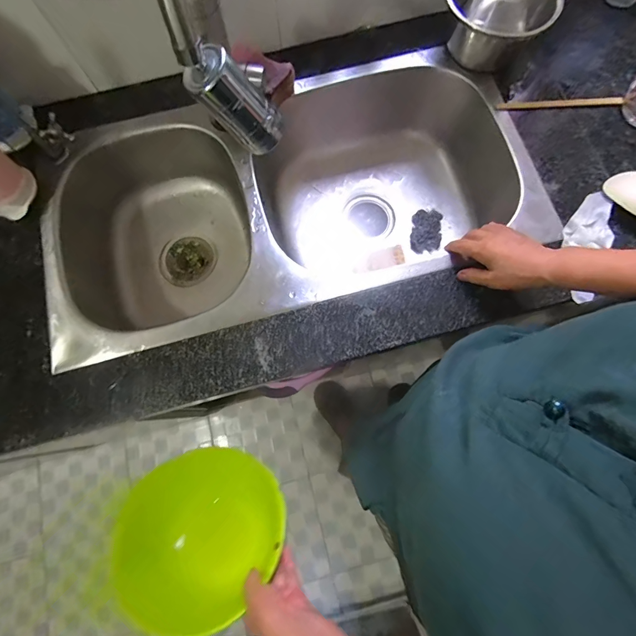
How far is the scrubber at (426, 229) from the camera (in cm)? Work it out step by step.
Edges: (422, 209), (422, 253)
Physical span ~ 8.9 cm
Apparent span = 253 - 209 = 44 px
Focal length ~ 360 px
Distance = focal length * physical span / apparent span = 360 * 8.9 / 44 = 72.8 cm
